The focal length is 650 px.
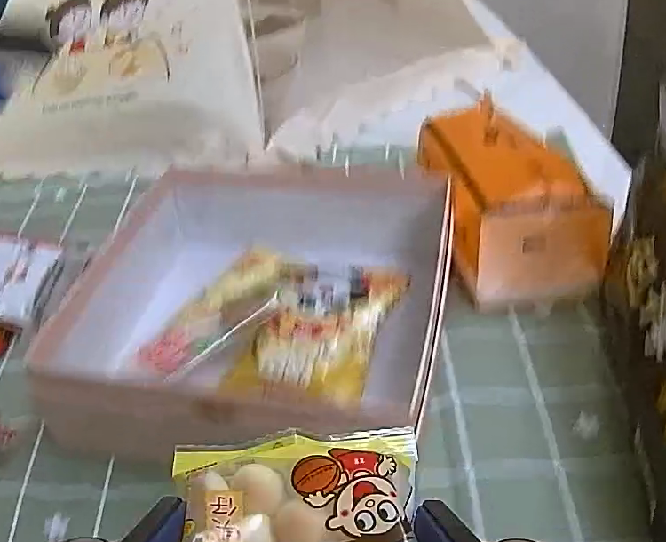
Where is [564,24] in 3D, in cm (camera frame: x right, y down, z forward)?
(78.8, -85.9, 204.4)

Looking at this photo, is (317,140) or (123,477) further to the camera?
(317,140)

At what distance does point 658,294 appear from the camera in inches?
12.85

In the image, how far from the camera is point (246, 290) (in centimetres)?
41.8

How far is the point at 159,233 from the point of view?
46.1 cm

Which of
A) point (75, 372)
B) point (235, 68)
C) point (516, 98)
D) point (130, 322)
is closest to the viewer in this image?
point (75, 372)

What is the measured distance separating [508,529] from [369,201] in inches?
9.34

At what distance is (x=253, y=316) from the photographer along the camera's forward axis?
0.397 meters

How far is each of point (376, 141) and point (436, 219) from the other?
22.7 cm

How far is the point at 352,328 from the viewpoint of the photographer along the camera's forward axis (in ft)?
1.237

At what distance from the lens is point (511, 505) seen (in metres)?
0.310

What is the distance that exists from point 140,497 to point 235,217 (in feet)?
0.734

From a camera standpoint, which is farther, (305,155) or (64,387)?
(305,155)

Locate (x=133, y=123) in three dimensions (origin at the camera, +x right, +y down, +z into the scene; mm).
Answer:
(-195, -151, 624)

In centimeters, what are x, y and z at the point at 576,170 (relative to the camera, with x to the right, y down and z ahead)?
(16.4, -7.1, 42.1)

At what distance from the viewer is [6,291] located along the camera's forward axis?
0.446 metres

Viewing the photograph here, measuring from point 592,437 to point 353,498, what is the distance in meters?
0.263

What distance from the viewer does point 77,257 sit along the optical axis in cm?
49.9

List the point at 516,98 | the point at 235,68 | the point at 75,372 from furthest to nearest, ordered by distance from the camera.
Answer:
the point at 516,98
the point at 235,68
the point at 75,372

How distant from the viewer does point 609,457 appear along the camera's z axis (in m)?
0.330

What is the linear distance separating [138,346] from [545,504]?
26.9 centimetres

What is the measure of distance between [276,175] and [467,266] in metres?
0.146

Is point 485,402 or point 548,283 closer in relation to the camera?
point 485,402
